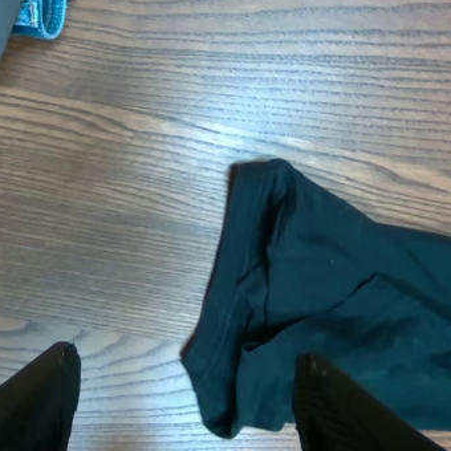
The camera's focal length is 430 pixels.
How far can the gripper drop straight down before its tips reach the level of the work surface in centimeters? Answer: 21.7 centimeters.
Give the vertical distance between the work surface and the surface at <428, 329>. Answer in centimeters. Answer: 2.7 centimeters.
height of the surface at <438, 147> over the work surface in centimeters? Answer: 0.0 centimeters.
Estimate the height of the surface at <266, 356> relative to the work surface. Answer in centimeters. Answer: 2.3 centimeters.
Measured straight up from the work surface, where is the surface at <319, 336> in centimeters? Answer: 2.0 centimeters.
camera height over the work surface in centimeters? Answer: 30.5 centimeters.
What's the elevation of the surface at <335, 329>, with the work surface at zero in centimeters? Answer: 1.9 centimeters.
